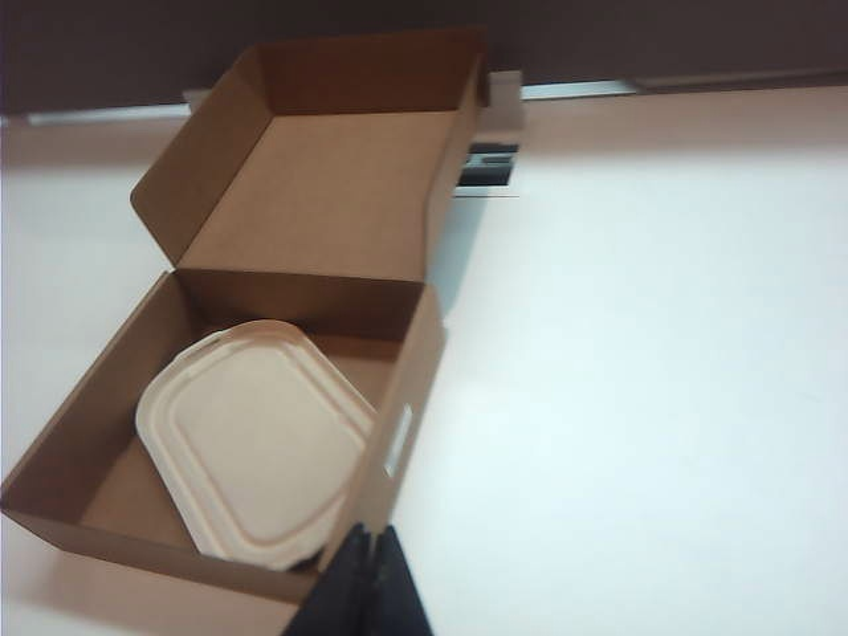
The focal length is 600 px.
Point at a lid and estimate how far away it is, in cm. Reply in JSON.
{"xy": [253, 439], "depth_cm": 38.7}
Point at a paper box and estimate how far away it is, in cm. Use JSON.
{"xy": [412, 399], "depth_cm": 35.9}
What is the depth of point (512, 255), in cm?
46.9
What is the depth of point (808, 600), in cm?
27.7
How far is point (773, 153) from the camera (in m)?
0.489
